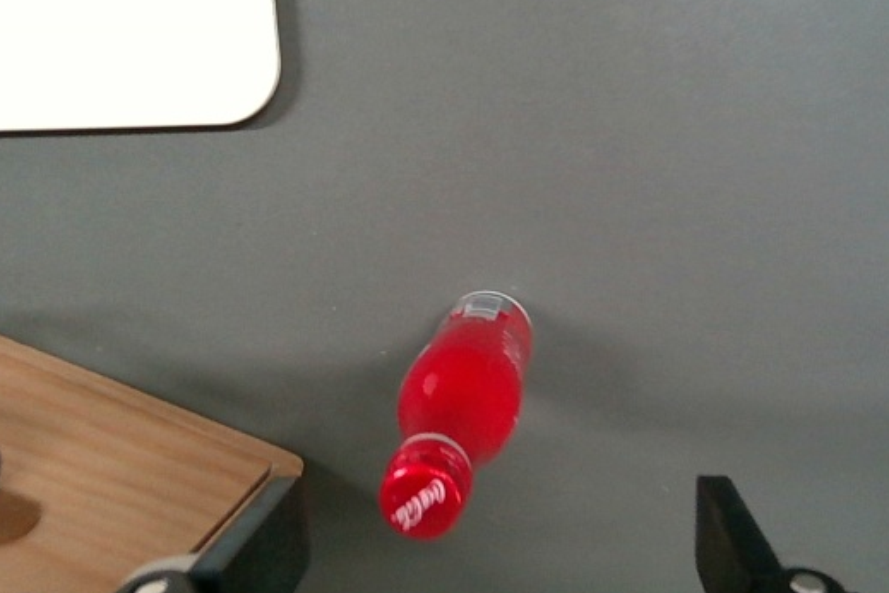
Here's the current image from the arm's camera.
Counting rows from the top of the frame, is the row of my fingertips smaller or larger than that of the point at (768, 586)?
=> smaller
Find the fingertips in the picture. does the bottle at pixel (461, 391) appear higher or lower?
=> higher
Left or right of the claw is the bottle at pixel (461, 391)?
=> left
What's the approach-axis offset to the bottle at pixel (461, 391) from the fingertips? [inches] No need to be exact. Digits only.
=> 4
